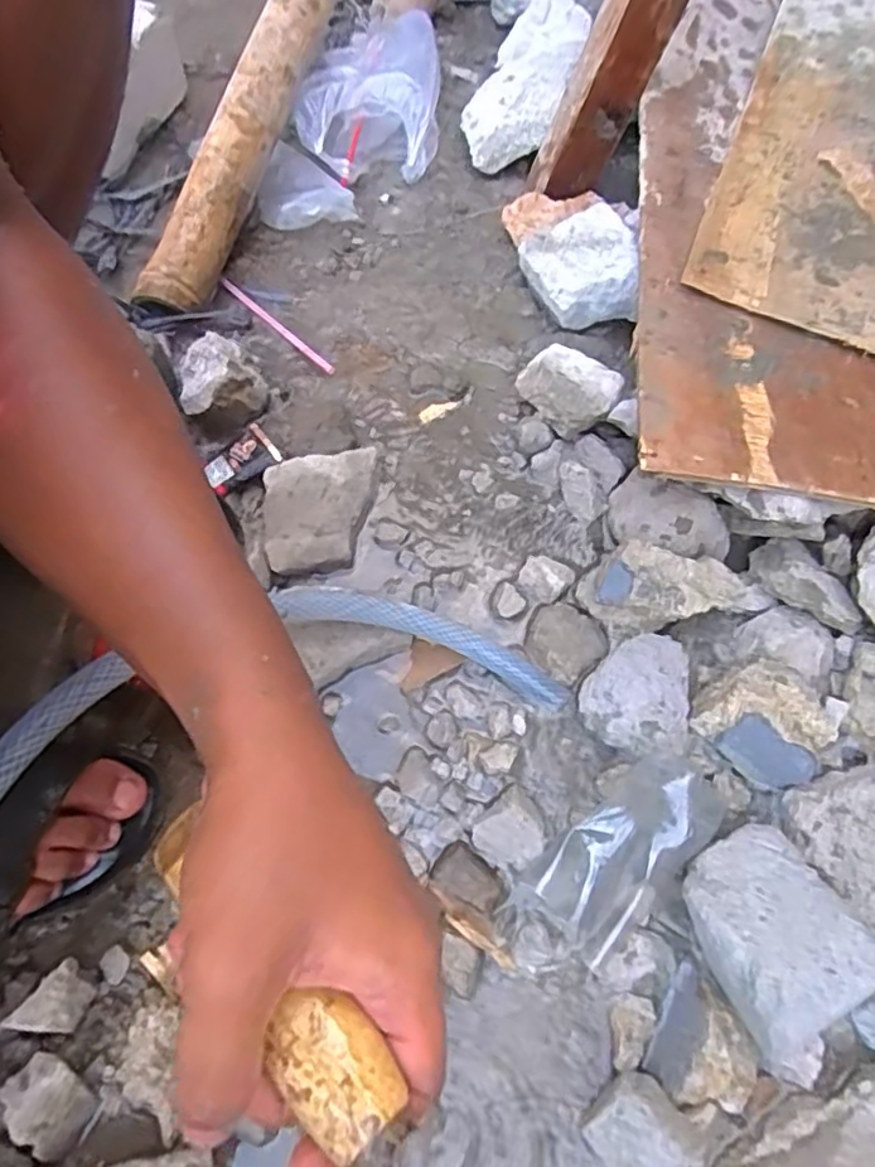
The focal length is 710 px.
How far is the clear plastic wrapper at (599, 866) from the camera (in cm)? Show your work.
Edge pixels: (701, 776), (520, 968)
True size ≈ 16.5 cm
Size in pixels = sqrt((701 - 520)^2 + (968 - 776)^2) = 264 px
Distance = focal length * true size / size in pixels = 710 * 16.5 / 264 = 44.4 cm
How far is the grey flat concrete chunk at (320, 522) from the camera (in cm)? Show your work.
Edge pixels: (320, 454), (320, 574)
True size ≈ 9.6 cm
Size in pixels = 574 - 454 = 120 px
Distance = focal length * true size / size in pixels = 710 * 9.6 / 120 = 56.8 cm
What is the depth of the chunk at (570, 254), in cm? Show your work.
Edge pixels: (574, 198), (573, 331)
True size ≈ 13.1 cm
Size in pixels = sqrt((574 - 573)^2 + (331 - 198)^2) = 133 px
Distance = focal length * true size / size in pixels = 710 * 13.1 / 133 = 69.9 cm
